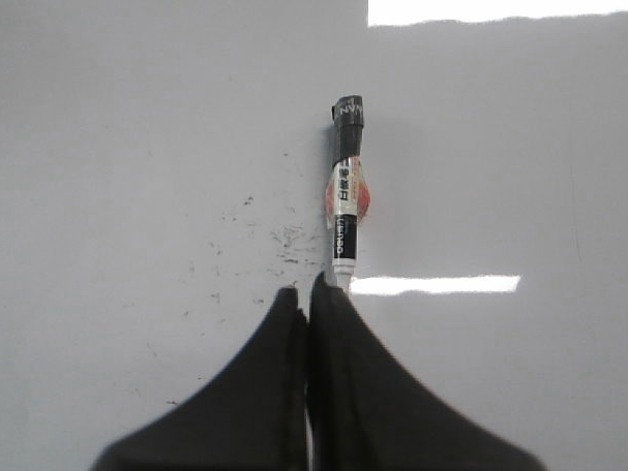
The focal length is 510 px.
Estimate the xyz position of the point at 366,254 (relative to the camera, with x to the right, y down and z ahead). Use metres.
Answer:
(0.035, 0.013, 0.343)

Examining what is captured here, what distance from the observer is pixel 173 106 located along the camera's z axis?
0.361 m

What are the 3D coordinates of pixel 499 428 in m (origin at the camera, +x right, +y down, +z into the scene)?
(0.113, 0.117, 0.319)

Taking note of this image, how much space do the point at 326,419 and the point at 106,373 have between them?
28.7 centimetres

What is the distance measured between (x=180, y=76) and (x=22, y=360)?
217mm

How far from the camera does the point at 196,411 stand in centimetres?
6.5

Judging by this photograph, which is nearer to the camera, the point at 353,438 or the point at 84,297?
the point at 353,438

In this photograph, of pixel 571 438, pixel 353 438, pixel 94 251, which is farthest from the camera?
pixel 94 251

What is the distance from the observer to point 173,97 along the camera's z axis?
1.188ft

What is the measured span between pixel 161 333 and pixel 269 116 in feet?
0.538

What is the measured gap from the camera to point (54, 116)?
0.362m

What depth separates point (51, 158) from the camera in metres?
0.357

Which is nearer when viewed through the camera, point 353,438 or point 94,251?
point 353,438

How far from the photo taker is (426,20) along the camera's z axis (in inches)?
14.37

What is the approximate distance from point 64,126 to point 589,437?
39.8 cm

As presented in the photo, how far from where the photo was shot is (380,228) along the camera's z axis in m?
0.345

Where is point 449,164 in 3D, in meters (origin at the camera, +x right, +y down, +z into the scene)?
(0.093, -0.049, 0.350)

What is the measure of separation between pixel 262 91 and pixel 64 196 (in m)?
0.155

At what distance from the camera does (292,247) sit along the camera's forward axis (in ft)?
1.130

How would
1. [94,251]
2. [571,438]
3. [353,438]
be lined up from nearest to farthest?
[353,438], [571,438], [94,251]

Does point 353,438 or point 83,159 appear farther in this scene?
point 83,159

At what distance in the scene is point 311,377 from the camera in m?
0.107

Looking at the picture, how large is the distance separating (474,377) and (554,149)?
16.3cm
